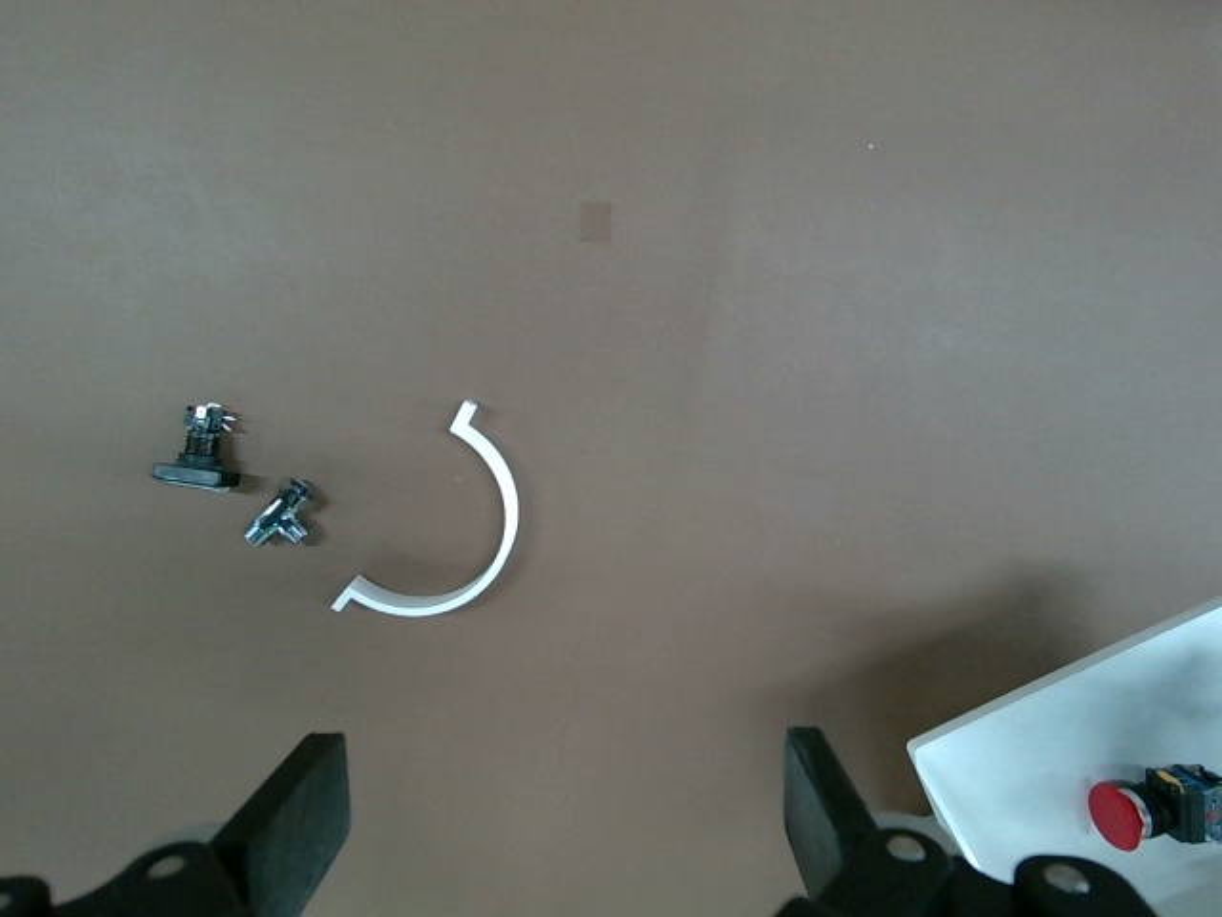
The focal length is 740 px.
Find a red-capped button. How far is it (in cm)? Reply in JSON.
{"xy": [1114, 807], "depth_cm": 45.9}
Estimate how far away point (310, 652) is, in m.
0.604
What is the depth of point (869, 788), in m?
0.633
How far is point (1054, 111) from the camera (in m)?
0.554
